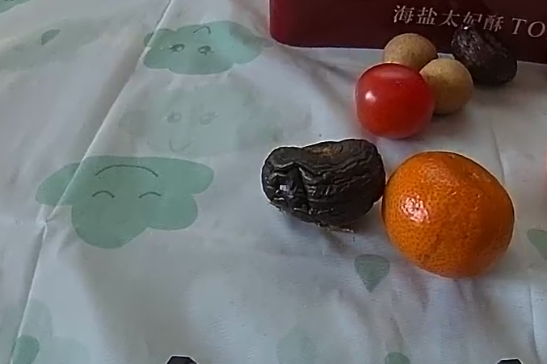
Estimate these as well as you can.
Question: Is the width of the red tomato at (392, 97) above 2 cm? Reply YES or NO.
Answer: YES

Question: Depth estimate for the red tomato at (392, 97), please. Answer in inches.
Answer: 7.1 in from the camera.

